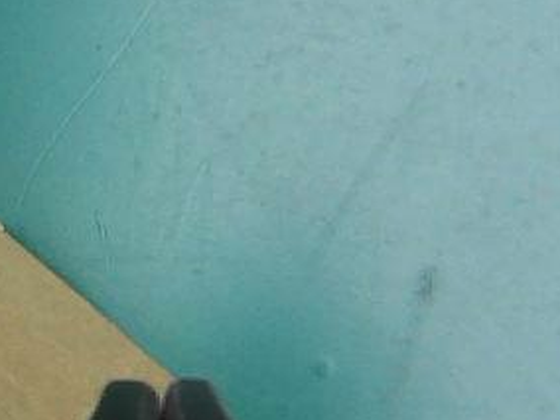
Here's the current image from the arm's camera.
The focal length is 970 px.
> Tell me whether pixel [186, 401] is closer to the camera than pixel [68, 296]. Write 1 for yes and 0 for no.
1
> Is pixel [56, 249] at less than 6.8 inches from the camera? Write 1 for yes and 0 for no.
0
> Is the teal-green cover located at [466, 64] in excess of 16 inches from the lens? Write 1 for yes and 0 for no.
0
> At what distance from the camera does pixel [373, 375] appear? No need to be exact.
About 11 inches
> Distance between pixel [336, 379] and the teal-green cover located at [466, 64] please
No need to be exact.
About 4 inches
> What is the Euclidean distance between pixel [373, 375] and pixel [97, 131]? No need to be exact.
About 4 inches
